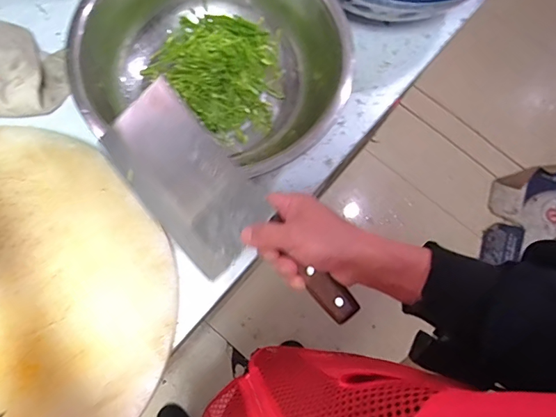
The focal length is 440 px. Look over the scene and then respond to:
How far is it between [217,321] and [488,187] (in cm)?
111.7

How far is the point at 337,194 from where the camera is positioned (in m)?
1.582

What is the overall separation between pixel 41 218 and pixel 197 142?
0.816 feet

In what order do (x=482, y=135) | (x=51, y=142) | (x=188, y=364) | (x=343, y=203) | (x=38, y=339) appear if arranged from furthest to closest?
(x=482, y=135), (x=343, y=203), (x=188, y=364), (x=51, y=142), (x=38, y=339)

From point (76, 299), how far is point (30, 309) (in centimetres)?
5.5

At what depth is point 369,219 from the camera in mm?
1591

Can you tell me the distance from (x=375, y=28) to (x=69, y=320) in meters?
0.633

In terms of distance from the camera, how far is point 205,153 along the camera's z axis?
0.455m

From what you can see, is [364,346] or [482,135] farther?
[482,135]

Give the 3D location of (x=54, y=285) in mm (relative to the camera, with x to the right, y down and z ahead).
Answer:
(-278, 96, 515)

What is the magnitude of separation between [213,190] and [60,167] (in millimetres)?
246

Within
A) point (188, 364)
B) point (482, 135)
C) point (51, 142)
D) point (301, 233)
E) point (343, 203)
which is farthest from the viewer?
point (482, 135)

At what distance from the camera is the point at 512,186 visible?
67.56 inches

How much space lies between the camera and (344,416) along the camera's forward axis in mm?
339

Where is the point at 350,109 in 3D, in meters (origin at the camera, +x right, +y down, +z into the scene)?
(0.110, -0.154, 0.697)

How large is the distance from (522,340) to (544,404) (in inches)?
4.80

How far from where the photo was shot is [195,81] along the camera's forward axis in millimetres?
633

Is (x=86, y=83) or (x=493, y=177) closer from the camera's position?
(x=86, y=83)

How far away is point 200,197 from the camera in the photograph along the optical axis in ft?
1.499

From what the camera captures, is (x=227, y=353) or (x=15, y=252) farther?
(x=227, y=353)

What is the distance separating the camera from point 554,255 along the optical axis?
0.408 metres

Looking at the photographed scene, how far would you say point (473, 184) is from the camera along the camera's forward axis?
1.706 meters

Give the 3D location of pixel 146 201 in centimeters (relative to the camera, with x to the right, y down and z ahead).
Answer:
(-14.7, -0.8, 47.1)
